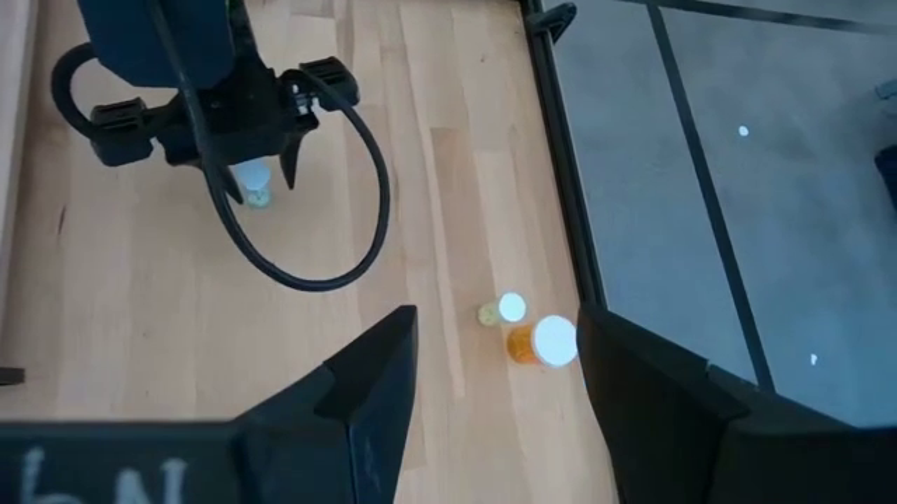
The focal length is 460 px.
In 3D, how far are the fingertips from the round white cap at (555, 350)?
13 inches.
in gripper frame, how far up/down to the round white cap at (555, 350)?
Down: 7 inches.
